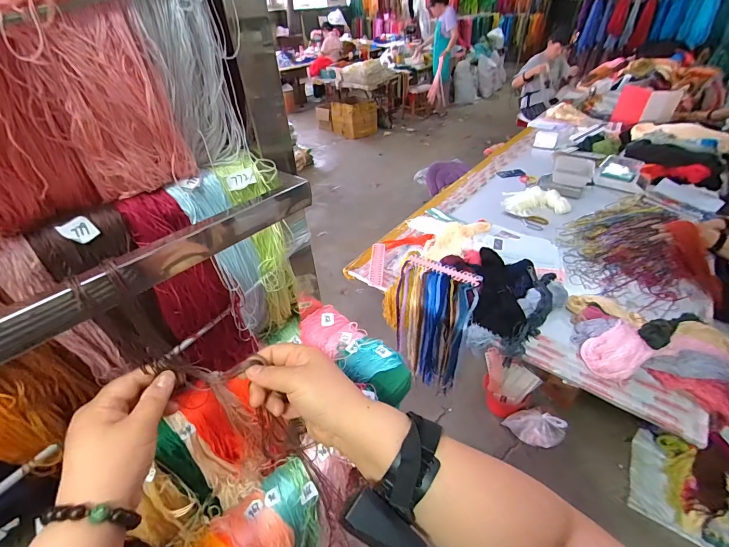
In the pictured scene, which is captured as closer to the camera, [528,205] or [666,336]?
[666,336]

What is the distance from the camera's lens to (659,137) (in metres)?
2.084

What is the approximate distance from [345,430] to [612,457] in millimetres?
1667

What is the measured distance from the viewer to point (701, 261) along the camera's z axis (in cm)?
128.0

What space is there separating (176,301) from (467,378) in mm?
1451

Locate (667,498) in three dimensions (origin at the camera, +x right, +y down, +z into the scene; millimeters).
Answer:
(1192, 883, 1340)

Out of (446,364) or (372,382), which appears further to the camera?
(446,364)

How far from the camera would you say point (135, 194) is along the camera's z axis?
341mm

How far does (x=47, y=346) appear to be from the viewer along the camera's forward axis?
30.7 cm

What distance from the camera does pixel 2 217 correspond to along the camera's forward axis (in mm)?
278

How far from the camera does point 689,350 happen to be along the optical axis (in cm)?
100.6

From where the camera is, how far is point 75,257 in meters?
0.306

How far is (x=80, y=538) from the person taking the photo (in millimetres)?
232

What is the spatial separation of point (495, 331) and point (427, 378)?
1.385 ft

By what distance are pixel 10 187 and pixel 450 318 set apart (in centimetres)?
114.9

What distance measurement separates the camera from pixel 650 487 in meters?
1.368

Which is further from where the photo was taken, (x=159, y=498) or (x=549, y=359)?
(x=549, y=359)

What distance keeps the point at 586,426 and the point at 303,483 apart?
1.577 metres

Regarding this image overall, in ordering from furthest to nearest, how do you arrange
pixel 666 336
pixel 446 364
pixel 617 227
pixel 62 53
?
pixel 617 227
pixel 446 364
pixel 666 336
pixel 62 53

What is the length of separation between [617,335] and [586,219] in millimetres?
880

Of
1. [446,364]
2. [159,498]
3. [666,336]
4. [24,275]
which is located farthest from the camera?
[446,364]

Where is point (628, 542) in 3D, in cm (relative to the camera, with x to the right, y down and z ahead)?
(96.7, 98.4, 124.8)

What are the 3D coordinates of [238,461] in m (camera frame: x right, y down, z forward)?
(-0.205, 0.306, 0.554)
